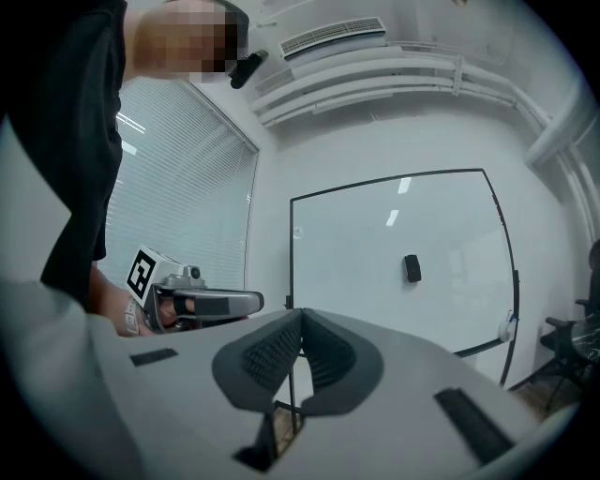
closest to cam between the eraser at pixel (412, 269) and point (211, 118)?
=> The eraser at pixel (412, 269).
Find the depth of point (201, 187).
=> 76.3 cm.
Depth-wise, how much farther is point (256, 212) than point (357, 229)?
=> 45.8 cm.
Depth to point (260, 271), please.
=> 108.5 cm.
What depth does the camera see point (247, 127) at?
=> 115.7 cm.
